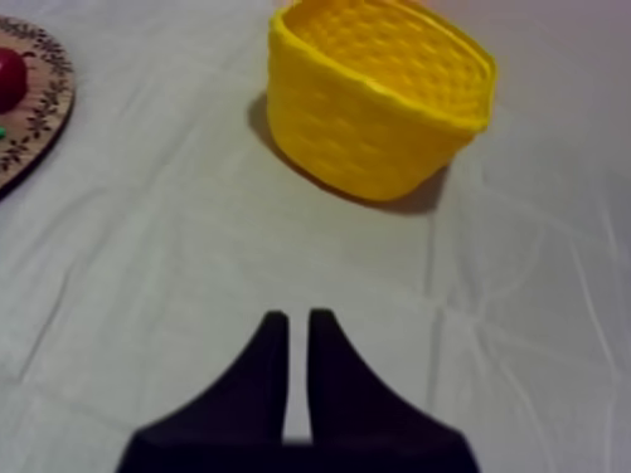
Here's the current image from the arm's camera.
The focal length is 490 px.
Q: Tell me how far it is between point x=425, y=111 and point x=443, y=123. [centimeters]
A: 1.6 cm
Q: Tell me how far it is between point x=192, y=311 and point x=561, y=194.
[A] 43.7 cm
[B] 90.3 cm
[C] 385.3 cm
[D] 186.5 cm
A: [A]
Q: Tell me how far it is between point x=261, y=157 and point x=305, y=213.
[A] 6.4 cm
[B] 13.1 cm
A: [A]
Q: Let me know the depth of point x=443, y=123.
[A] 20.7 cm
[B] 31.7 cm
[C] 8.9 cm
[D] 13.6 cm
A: [B]
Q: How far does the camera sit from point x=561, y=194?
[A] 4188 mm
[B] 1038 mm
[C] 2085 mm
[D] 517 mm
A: [D]
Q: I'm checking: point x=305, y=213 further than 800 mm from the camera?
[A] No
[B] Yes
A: [A]
